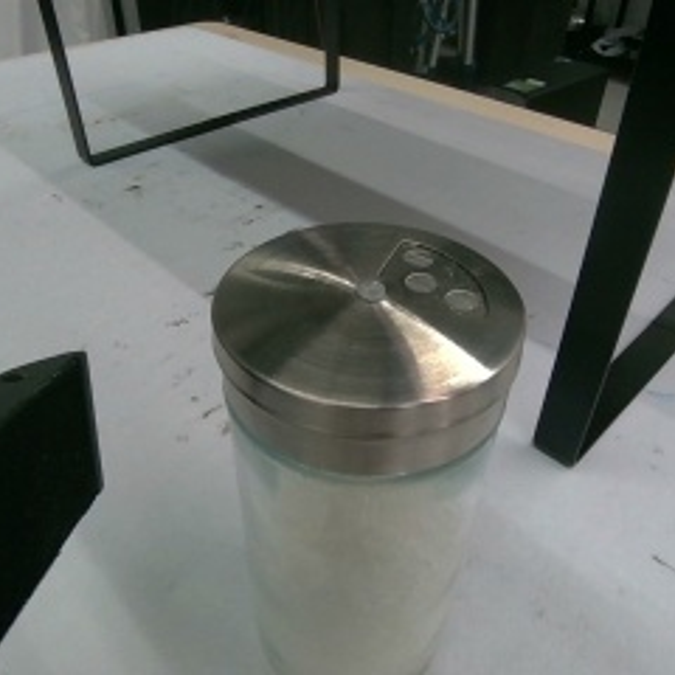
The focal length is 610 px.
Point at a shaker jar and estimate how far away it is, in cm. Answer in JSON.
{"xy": [369, 316], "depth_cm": 9.2}
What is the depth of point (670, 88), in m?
0.13
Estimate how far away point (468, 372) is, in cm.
8.3
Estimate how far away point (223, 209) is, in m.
0.33
